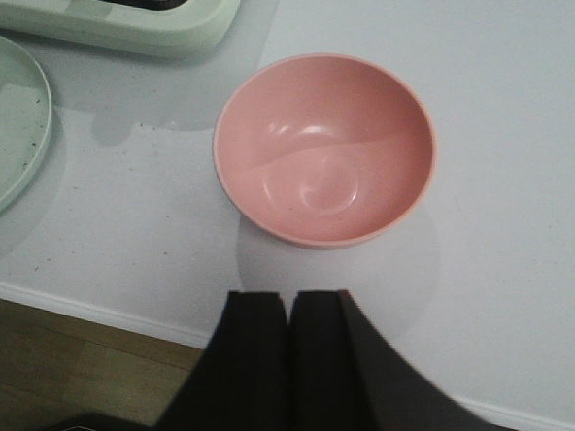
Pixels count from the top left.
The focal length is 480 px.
[INFO] more distant: the maker at pixel column 166, row 21 or the spot at column 518, row 23: spot at column 518, row 23
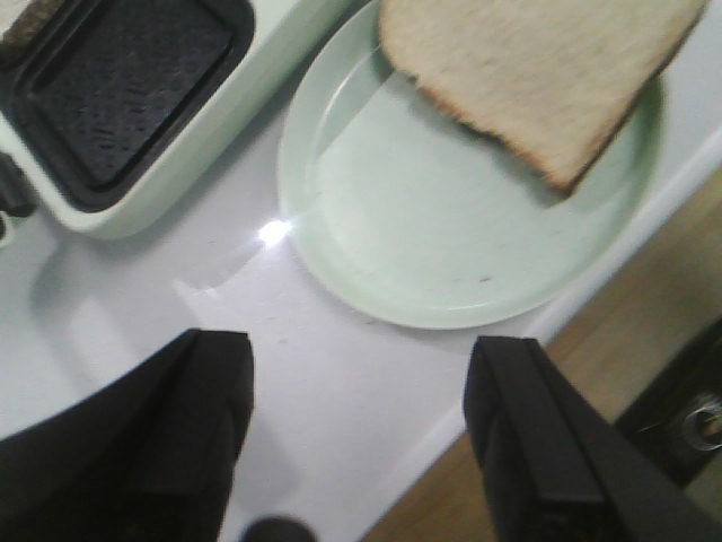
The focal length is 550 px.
[INFO] more distant: the spot at column 46, row 323 or the plate slice at pixel column 542, row 79: spot at column 46, row 323
